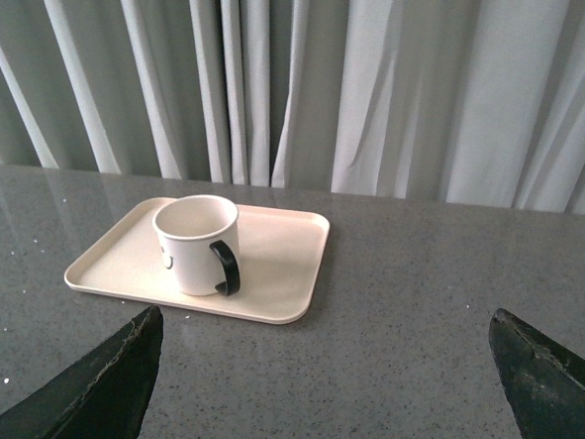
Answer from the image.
- please estimate depth for the surface at (461, 33)
Measure in mm. Tell me briefly.
- Roughly 527 mm from the viewpoint.
- what is distance between the surface at (388, 165) and the surface at (572, 297)
Measure in mm. Tell me briefly.
- Just about 307 mm.
- How much distance lies between the surface at (461, 33) and the surface at (502, 261), point to point? Measure in mm. Tell me briefly.
- Straight line: 308 mm.
- What's the straight distance from the surface at (133, 77) over to the surface at (498, 77)? Measure in mm. Tell me briefly.
- Somewhere around 568 mm.
- The surface at (572, 297) and the surface at (388, 165): which one is nearer to the camera? Tell me briefly.
- The surface at (572, 297) is closest.
- Of the surface at (133, 77) and the surface at (498, 77), which is a longer way from the camera? Tell me briefly.
- The surface at (133, 77), it's more distant.
